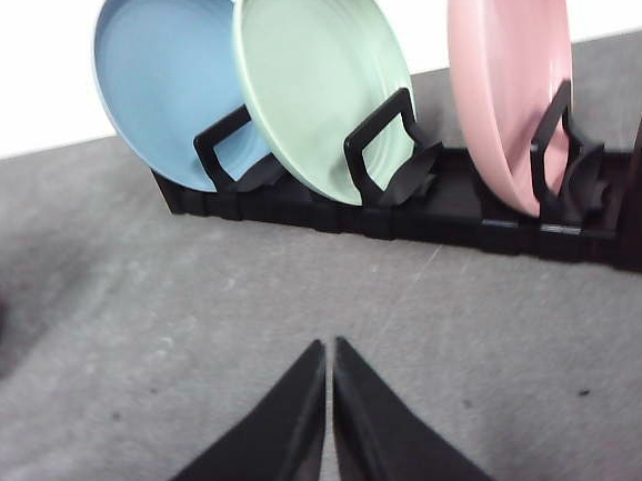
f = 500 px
### Does the spot at (168, 150) lie farther from the camera than the spot at (320, 262)?
yes

### Can you measure the blue plate @ (163, 76) to the spot at (168, 150)?
about 2.8 inches

### What's the depth of the blue plate @ (163, 76) in this frame?
about 18.1 inches

